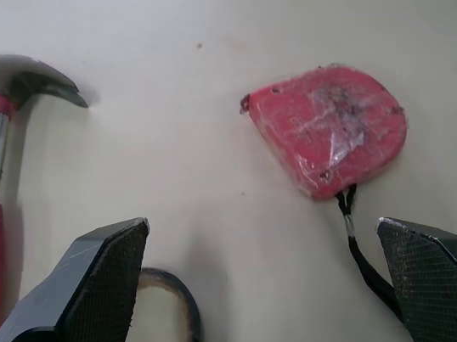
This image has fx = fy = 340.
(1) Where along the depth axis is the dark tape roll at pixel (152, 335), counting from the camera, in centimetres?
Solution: I'd estimate 11.6 centimetres.
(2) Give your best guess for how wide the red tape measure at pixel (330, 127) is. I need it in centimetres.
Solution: Maybe 5.8 centimetres.
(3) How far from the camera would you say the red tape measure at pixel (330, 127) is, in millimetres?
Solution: The camera is 137 millimetres from the red tape measure at pixel (330, 127).
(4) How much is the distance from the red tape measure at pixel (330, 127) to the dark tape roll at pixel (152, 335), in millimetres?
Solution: Estimated: 105 millimetres.
